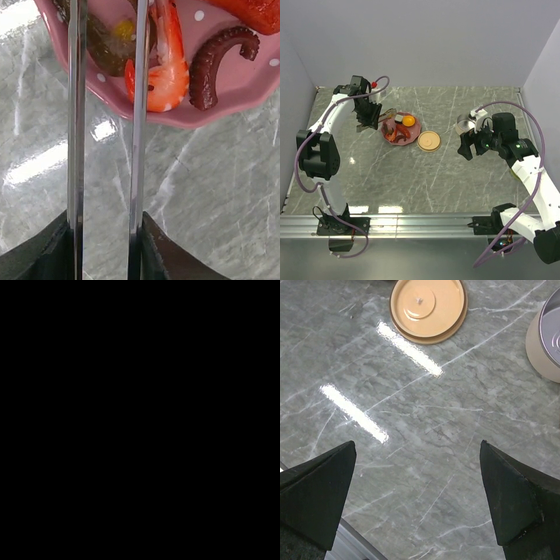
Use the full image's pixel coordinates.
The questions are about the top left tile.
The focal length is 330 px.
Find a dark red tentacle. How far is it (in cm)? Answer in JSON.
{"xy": [222, 54], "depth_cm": 21.8}
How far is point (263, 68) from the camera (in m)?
0.236
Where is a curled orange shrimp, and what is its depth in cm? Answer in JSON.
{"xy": [165, 66], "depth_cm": 21.6}
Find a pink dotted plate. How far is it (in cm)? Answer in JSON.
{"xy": [222, 112], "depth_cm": 23.6}
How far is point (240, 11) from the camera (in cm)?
19.9
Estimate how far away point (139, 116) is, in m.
0.128
